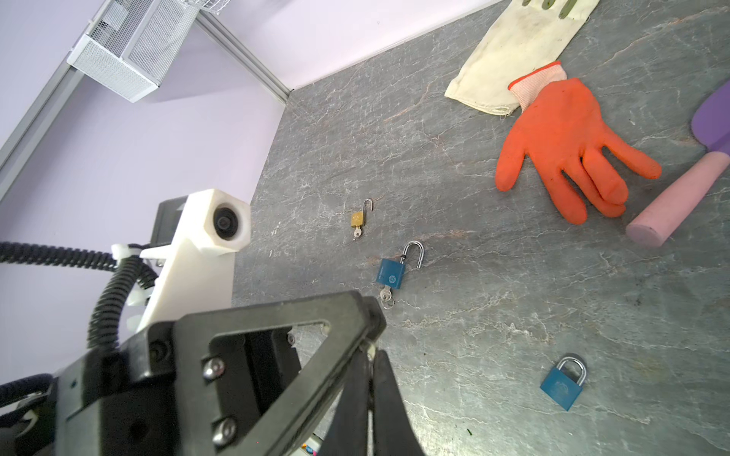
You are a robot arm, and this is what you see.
more remote of point column 305, row 52 and point column 318, row 192: point column 305, row 52
depth reading for point column 430, row 49 (inches): 20.2
depth to point column 337, row 377 (inches): 3.1
further back: point column 662, row 134 or point column 289, row 25: point column 289, row 25
point column 588, row 216 camera depth (inches): 10.9
Distance (point column 318, row 192, point column 305, row 52) (inches): 15.8
